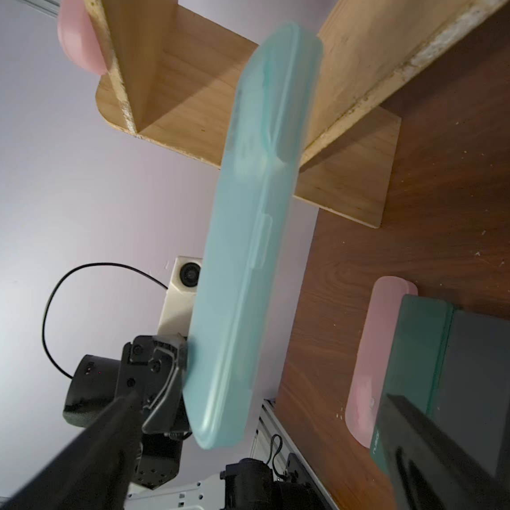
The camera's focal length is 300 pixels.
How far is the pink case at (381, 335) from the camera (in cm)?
41.2
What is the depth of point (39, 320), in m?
0.672
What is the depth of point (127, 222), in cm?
72.3
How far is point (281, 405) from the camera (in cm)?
70.6
